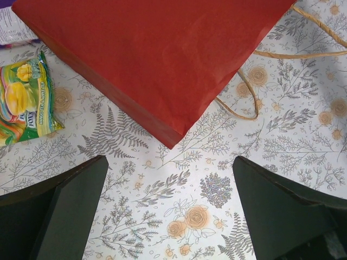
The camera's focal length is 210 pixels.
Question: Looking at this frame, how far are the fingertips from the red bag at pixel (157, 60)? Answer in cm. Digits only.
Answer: 12.7

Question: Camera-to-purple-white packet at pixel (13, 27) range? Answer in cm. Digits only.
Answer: 33.8

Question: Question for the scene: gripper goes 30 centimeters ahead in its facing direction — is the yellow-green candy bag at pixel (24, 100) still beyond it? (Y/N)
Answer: N

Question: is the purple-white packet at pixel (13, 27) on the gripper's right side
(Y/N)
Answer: N

